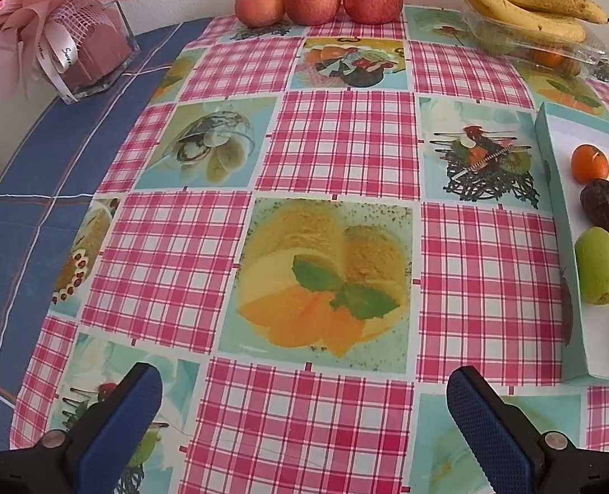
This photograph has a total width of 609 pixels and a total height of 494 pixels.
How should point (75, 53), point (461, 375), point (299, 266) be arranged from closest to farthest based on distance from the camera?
point (461, 375), point (299, 266), point (75, 53)

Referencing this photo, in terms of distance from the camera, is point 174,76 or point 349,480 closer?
point 349,480

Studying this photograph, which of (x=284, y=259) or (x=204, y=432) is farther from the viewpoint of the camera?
(x=284, y=259)

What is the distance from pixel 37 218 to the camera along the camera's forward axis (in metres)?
0.29

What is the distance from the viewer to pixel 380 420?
0.16 meters

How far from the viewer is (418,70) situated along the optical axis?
0.29 meters

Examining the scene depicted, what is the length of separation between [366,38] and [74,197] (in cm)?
36.3

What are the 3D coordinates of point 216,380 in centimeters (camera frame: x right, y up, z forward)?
(-5.2, -7.8, 18.6)

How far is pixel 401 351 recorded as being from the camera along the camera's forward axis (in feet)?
0.59

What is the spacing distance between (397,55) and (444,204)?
0.635 feet

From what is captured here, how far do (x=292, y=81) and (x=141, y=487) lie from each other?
35.3cm

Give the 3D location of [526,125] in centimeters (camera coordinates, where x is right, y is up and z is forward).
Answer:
(19.8, 11.1, 24.7)

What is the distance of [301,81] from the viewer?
30.5cm

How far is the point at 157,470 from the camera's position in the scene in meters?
0.16

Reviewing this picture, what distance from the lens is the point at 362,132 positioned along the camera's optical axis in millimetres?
265

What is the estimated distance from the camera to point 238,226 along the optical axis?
0.24 meters

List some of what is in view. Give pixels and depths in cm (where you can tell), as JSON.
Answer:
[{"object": "pink wrapped bouquet", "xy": [37, 11]}, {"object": "bench", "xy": [341, 150], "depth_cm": 25.8}]

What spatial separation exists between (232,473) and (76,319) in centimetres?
16.6
